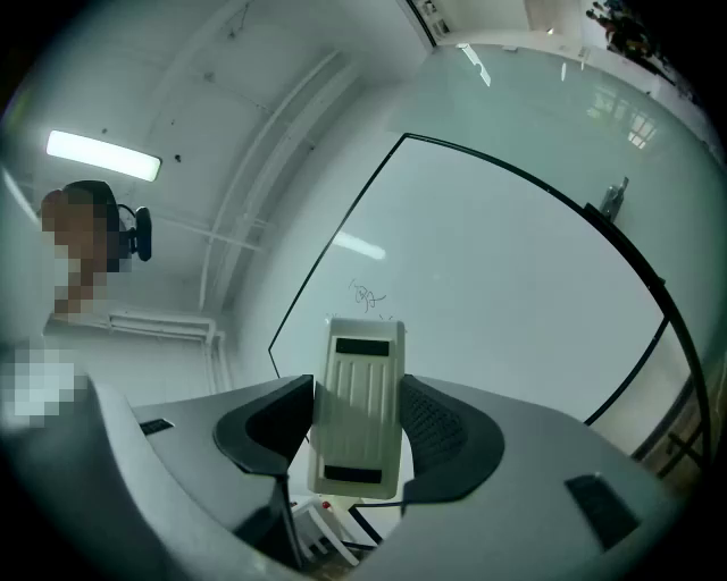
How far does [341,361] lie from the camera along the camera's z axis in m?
0.095

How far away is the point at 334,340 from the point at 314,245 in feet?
4.067

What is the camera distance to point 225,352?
175.8 cm

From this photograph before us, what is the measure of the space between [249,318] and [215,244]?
945 millimetres

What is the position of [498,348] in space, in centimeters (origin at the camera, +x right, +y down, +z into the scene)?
(25.9, 11.4, 26.5)

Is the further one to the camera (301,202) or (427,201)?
(301,202)

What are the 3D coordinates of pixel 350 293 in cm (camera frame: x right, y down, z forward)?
(-3.3, 1.2, 50.7)

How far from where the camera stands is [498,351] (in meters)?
0.264

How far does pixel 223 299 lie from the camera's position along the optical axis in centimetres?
192.6

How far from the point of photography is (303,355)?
0.626 m

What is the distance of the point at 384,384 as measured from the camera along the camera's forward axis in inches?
3.57

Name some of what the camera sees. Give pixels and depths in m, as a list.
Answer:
- cream eraser (361, 407): 0.084 m

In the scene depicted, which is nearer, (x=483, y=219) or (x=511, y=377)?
(x=511, y=377)

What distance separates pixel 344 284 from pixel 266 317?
1.359 m

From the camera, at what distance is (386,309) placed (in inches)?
16.82

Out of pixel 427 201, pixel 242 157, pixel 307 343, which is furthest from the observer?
pixel 242 157

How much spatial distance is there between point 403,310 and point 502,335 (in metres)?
0.216

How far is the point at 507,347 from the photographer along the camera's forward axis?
0.255m
